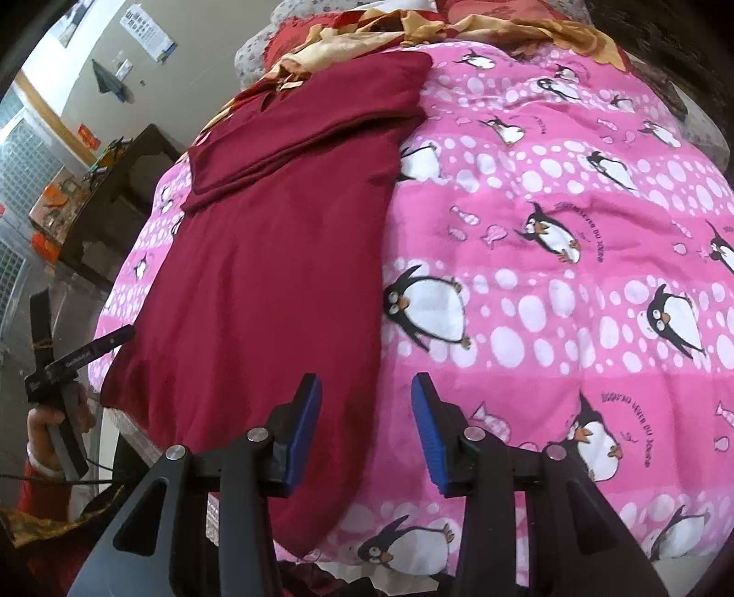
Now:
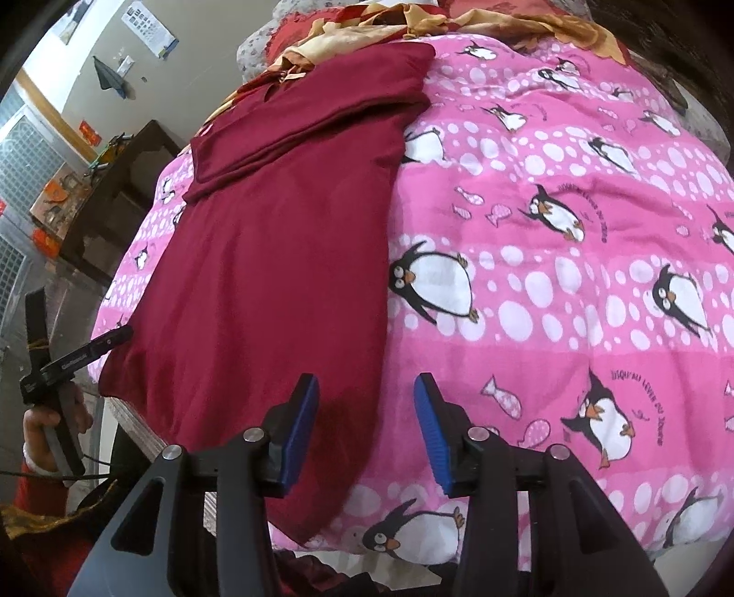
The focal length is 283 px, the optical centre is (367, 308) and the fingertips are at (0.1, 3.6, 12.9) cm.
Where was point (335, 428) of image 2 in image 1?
[331, 445]
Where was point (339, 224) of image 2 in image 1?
[335, 245]
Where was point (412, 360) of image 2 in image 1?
[405, 384]
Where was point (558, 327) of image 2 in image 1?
[550, 352]
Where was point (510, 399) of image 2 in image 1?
[499, 424]
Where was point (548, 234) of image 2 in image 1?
[543, 256]
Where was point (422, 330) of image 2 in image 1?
[415, 357]
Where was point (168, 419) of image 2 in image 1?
[169, 433]
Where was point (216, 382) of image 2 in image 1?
[216, 398]
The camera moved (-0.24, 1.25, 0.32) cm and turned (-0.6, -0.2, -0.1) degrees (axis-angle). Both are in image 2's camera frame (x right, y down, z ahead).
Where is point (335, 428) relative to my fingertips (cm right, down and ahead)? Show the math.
In image 1: (331, 445)
Lens distortion: too large to triangulate
Estimated depth ≈ 12.3 cm
Right of the camera ≈ -1.5 cm
Down from the camera ≈ 5.6 cm
Offset = (right, down, depth) - fingertips = (-1.5, 5.6, 12.3) - (0.1, 3.6, 12.9) = (-1.6, 2.0, -0.6) cm
Between the fingers? maybe
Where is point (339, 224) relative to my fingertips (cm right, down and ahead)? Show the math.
In image 1: (335, 245)
Lens distortion: too large to triangulate
Estimated depth ≈ 19.1 cm
Right of the camera ≈ -2.0 cm
Down from the camera ≈ -5.9 cm
Offset = (right, down, depth) - fingertips = (-2.0, -5.9, 19.1) - (0.1, 3.6, 12.9) = (-2.1, -9.5, 6.2) cm
Between the fingers? no
